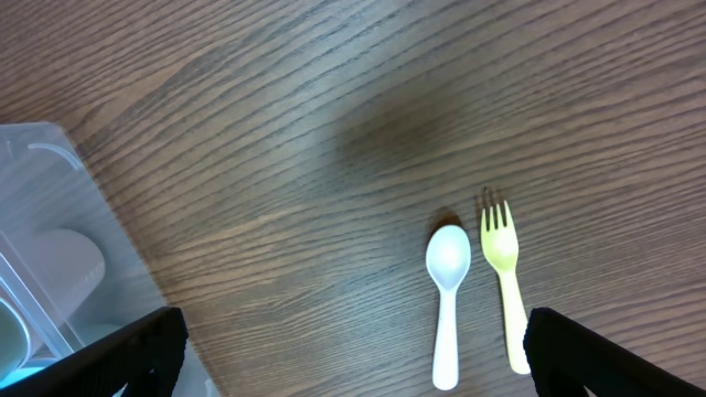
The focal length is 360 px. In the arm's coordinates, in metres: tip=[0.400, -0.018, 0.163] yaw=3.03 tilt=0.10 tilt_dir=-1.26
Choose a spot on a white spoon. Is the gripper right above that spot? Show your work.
White spoon: at (449, 244)
Going straight down, the gripper lands at: (360, 166)
Offset right in the image ≈ 0.065 m
Offset up in the image ≈ -0.053 m
Image right, in the arm's axes = (cos(yaw), sin(yaw)) = (cos(3.03), sin(3.03)) = (-0.994, 0.111)
Image up, in the arm's axes = (-sin(yaw), cos(yaw)) = (-0.111, -0.994)
Move = offset right * image right + offset up * image up = 0.065 * (-0.994, 0.111) + (-0.053) * (-0.111, -0.994) = (-0.059, 0.060) m
Goal = tip + move = (0.400, -0.018) + (-0.059, 0.060) = (0.341, 0.042) m
Length of the move = sqrt((-0.059)^2 + 0.060^2) = 0.084 m
Lined up (within 0.02 m)? 0.084 >= 0.02, so no
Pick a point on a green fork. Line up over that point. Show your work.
Green fork: at (499, 236)
Going straight down, the gripper lands at: (360, 166)
Offset right in the image ≈ 0.101 m
Offset up in the image ≈ -0.047 m
Image right, in the arm's axes = (cos(yaw), sin(yaw)) = (cos(3.03), sin(3.03)) = (-0.994, 0.111)
Image up, in the arm's axes = (-sin(yaw), cos(yaw)) = (-0.111, -0.994)
Move = offset right * image right + offset up * image up = 0.101 * (-0.994, 0.111) + (-0.047) * (-0.111, -0.994) = (-0.095, 0.058) m
Goal = tip + move = (0.400, -0.018) + (-0.095, 0.058) = (0.305, 0.040) m
Length of the move = sqrt((-0.095)^2 + 0.058^2) = 0.111 m
Lined up before the move (within 0.02 m)? 0.111 >= 0.02, so no
